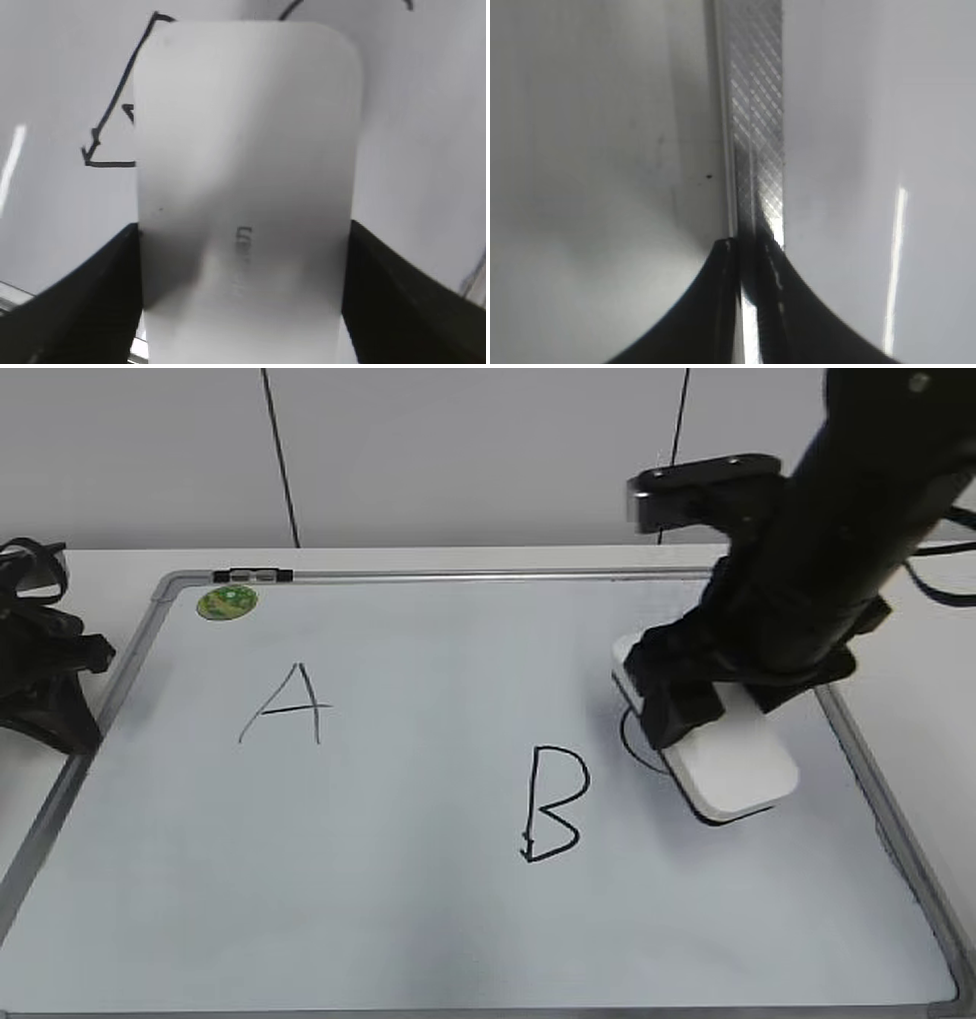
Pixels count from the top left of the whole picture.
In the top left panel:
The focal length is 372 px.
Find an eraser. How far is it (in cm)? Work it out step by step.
Pixel: (248, 151)
Edges: (138, 192), (351, 192)
Apparent size = 351 - 138 = 213 px
True size ≈ 5.7 cm
Distance = focal length × true size / apparent size = 372 × 5.7 / 213 = 10.0 cm
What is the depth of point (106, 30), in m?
0.238
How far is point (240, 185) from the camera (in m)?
0.097
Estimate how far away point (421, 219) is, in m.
0.239
